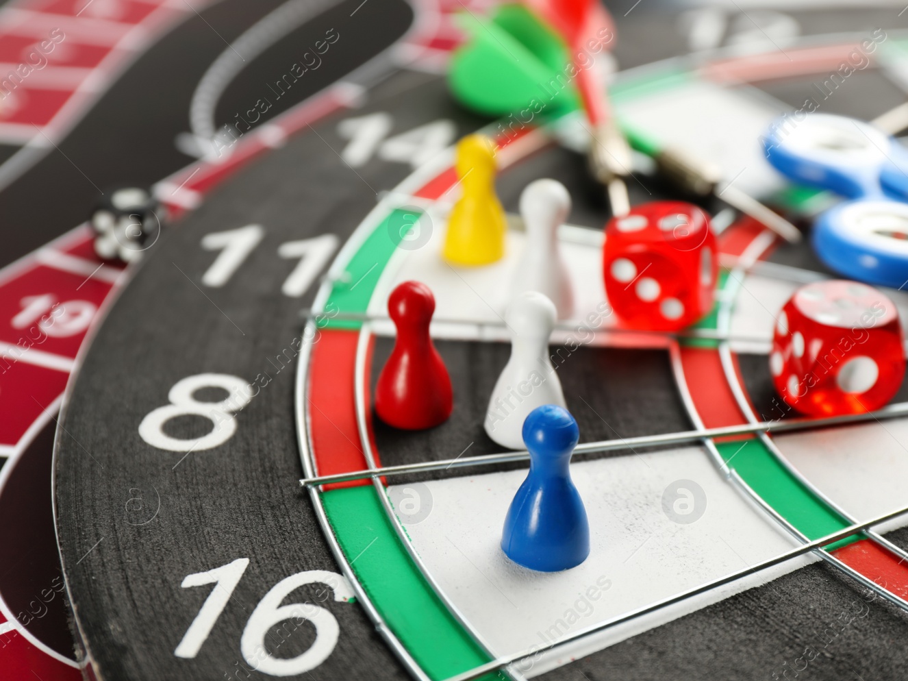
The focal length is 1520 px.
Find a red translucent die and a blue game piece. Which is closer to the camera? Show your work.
Red translucent die: pixel (837, 349), depth ~ 24.7 cm
Blue game piece: pixel (548, 498), depth ~ 22.0 cm
Depths: 22.0 < 24.7
Answer: blue game piece
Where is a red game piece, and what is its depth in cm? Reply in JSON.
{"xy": [413, 365], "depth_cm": 24.5}
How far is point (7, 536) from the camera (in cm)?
23.5
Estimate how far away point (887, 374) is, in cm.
25.2
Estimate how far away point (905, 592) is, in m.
0.225
